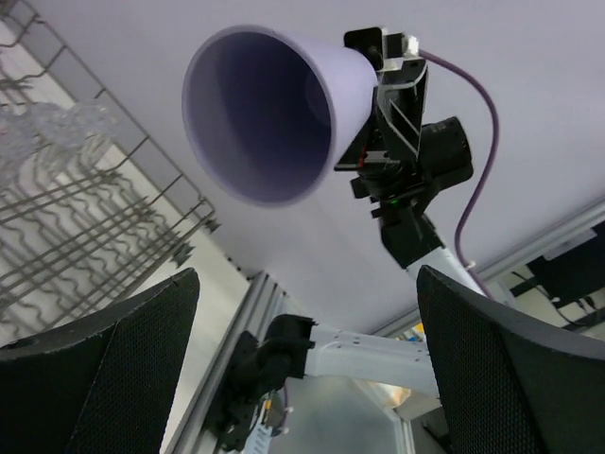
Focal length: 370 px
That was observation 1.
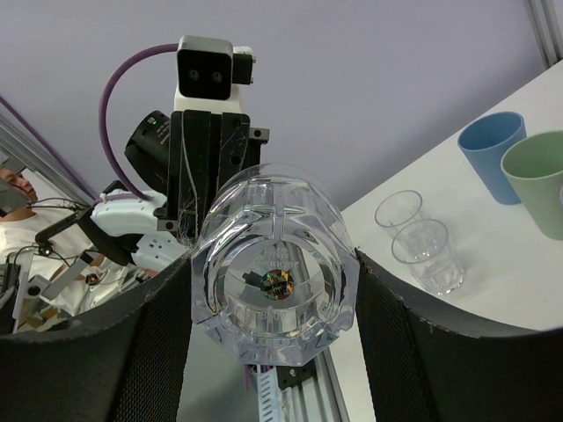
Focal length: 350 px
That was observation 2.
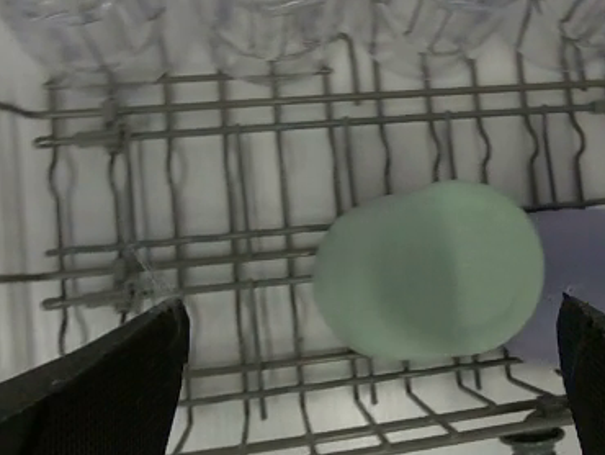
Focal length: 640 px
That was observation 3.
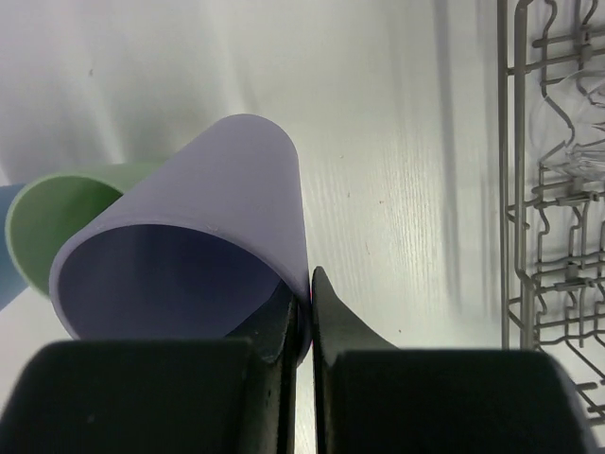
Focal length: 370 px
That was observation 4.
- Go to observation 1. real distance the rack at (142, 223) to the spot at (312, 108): 44.0 cm
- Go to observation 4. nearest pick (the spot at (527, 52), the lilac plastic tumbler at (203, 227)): the lilac plastic tumbler at (203, 227)
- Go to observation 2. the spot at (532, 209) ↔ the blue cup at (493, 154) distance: 9.1 cm
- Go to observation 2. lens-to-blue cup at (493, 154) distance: 47.8 cm
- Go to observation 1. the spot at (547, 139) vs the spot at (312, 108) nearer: the spot at (312, 108)
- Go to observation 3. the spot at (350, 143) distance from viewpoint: 35.6 cm
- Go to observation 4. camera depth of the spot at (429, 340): 37.5 cm
